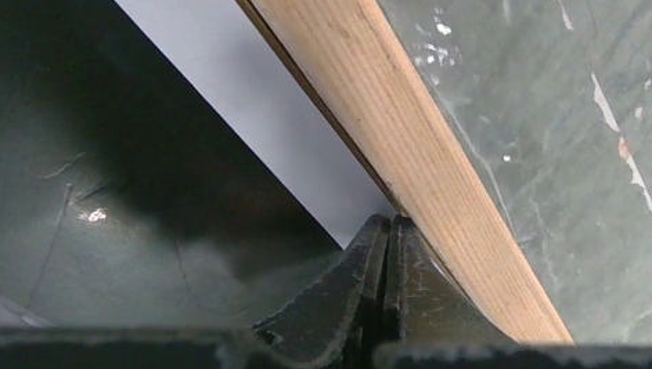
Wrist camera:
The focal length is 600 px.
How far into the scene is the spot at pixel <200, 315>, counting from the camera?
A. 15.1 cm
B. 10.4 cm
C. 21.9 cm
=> A.
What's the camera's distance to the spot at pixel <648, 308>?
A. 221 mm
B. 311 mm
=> A.
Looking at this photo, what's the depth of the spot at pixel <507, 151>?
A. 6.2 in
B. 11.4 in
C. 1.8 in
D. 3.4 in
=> A.
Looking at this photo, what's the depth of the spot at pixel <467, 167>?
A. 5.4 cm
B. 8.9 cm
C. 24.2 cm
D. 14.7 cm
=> D.
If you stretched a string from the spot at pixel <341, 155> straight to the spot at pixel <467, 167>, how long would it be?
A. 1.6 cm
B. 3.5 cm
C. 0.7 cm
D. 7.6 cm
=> B.
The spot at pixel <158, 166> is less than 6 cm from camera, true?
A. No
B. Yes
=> A.
